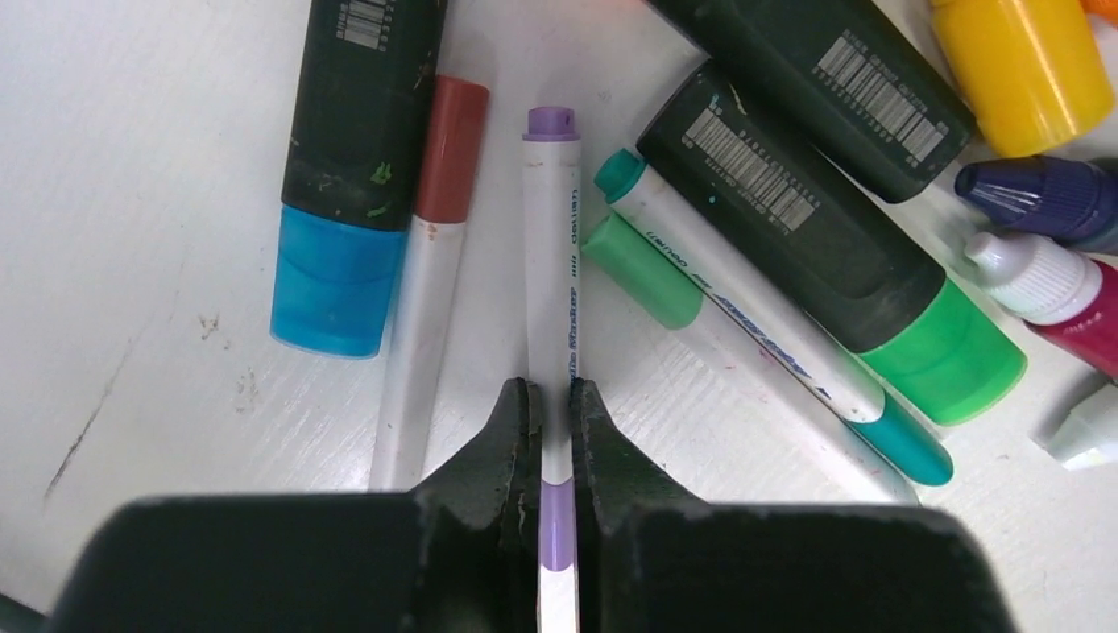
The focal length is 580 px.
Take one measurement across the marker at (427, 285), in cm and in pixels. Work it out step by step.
Real span: about 1.2 cm
Edges: (401, 281), (453, 290)
Span in the image = sqrt((453 - 401)^2 + (290 - 281)^2) = 53 px
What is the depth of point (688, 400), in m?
0.152
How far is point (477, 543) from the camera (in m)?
0.044
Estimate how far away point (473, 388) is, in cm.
15.0
